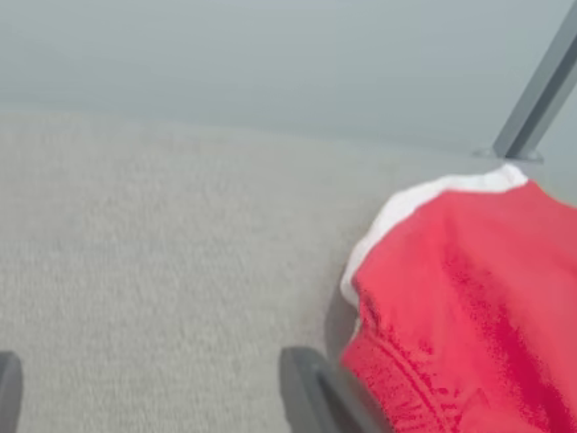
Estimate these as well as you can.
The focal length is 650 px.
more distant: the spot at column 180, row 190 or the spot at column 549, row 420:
The spot at column 180, row 190.
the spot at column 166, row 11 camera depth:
65.7 cm.
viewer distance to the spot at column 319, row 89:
75.8 cm.
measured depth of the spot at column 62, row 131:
37.2 cm.
